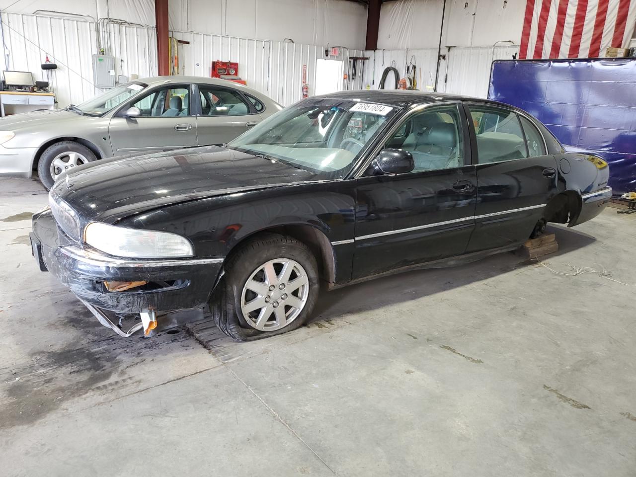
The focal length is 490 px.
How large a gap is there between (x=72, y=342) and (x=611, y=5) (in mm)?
10484

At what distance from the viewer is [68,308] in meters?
3.19

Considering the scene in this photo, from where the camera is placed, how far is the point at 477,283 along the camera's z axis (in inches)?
158

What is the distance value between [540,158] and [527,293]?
114 cm

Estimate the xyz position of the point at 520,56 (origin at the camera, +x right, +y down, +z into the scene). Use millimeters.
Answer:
(4359, -3921, 10656)

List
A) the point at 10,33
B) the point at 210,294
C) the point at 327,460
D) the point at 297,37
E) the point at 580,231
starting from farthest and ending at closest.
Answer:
the point at 297,37 > the point at 10,33 > the point at 580,231 > the point at 210,294 > the point at 327,460

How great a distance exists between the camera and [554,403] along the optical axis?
2.51 m

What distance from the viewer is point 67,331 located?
2928mm

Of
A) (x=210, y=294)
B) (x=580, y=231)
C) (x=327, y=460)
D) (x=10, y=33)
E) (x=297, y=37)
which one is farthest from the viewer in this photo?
(x=297, y=37)

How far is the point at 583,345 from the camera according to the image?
3121mm

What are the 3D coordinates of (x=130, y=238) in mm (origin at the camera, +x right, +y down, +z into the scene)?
(-901, -1, 2385)

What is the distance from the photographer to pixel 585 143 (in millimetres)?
7645

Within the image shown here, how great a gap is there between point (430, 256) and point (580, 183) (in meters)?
1.92

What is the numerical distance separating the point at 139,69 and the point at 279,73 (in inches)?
151

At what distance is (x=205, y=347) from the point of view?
2.85 metres

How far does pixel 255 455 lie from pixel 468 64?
1202 cm

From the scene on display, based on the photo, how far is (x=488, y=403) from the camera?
2.47 meters

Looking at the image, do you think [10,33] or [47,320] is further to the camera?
[10,33]

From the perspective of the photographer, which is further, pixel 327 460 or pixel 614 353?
pixel 614 353

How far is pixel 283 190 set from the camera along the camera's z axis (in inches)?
109

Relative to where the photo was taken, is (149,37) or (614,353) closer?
(614,353)

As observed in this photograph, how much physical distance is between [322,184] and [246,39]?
35.7ft

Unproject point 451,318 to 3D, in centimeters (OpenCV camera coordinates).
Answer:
(91, 55, 339)
